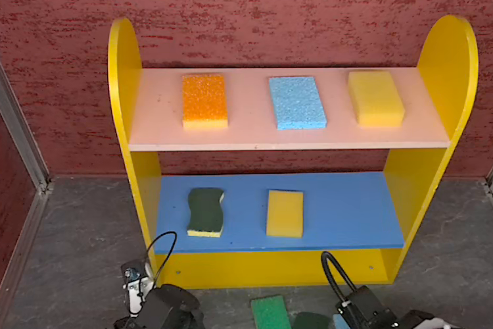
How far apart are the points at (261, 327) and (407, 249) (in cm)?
32.9
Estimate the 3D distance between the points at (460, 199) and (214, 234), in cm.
66.7
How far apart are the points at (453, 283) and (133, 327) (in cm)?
74.1
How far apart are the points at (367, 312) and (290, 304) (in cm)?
28.8
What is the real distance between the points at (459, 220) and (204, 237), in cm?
63.6
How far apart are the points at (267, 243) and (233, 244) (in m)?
0.07
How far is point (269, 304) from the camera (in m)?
0.99
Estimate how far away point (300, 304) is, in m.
1.01
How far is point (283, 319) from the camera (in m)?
0.97
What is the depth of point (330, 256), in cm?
84.6
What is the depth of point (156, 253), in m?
0.93
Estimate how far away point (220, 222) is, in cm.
93.6
